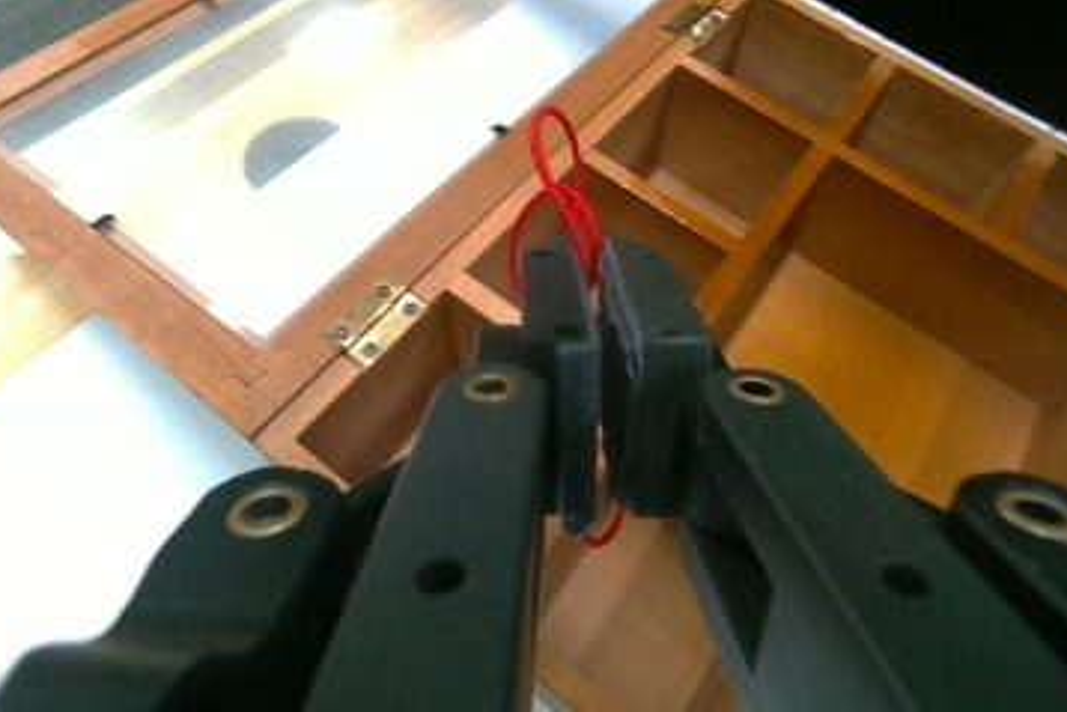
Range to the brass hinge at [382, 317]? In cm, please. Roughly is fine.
17 cm
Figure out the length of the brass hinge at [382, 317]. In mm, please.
23 mm
